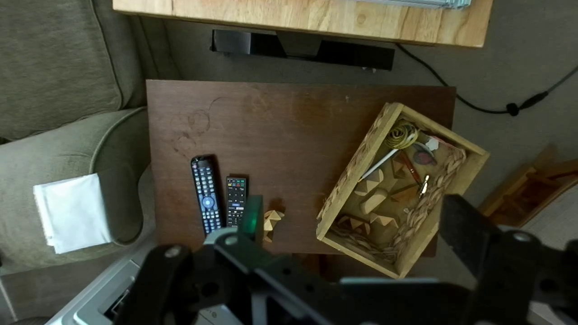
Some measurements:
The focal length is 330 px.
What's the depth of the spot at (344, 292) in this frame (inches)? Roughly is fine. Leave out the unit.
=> 3
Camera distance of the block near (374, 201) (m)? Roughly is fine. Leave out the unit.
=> 0.72
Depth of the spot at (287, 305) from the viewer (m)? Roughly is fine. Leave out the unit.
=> 0.08
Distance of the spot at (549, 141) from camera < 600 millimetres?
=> Nope.
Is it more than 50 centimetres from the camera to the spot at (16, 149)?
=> Yep.
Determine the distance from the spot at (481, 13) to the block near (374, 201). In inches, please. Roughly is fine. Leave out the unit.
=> 16
